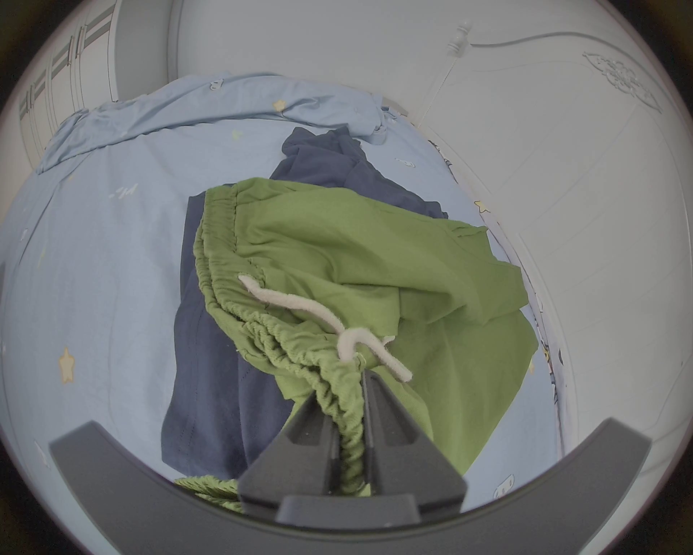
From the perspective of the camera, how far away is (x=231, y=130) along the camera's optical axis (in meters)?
0.274

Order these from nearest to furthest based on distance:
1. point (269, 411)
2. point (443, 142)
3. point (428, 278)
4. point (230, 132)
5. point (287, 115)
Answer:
1. point (269, 411)
2. point (428, 278)
3. point (230, 132)
4. point (287, 115)
5. point (443, 142)

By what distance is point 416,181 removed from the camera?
1.155 ft

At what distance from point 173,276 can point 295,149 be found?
22.1 cm

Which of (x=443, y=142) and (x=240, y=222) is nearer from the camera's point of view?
(x=240, y=222)

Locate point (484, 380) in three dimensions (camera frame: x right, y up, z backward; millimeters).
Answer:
(156, -115, -162)

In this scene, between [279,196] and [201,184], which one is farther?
[201,184]

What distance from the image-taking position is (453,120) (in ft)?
1.557

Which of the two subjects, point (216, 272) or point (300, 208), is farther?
point (300, 208)

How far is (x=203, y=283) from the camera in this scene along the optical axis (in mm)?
107

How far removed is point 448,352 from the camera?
15.5cm

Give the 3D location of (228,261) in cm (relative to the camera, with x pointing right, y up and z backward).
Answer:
(-8.3, 1.2, -12.0)

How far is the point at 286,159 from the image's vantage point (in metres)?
0.222

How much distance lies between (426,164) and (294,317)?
508mm

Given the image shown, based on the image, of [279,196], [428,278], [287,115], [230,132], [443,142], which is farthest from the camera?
[443,142]

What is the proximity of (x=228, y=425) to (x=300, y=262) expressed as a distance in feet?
0.425

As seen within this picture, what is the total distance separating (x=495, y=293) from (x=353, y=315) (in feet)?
0.770

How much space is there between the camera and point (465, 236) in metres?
0.252

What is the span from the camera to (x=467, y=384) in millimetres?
154

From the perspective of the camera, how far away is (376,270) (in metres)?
0.137

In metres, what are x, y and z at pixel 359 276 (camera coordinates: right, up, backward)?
(0.010, 0.001, -0.139)

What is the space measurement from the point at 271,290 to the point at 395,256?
9.1cm

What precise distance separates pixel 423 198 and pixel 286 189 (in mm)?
263
